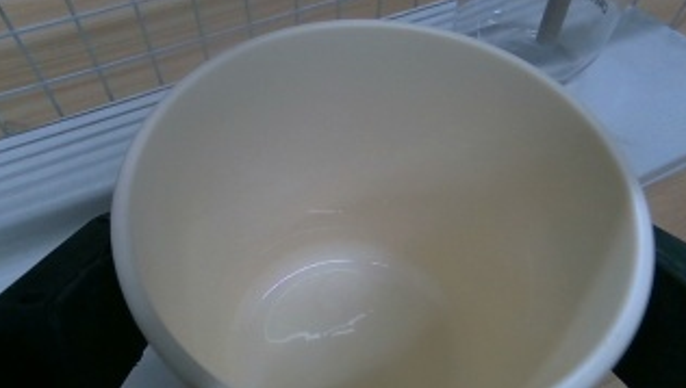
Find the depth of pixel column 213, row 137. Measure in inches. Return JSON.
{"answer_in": 3.7}
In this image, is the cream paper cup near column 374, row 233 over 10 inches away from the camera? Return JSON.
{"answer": false}
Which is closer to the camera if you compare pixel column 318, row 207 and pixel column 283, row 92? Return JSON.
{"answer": "pixel column 283, row 92"}
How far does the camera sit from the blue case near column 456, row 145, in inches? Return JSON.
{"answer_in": null}
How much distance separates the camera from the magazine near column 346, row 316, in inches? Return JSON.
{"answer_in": null}
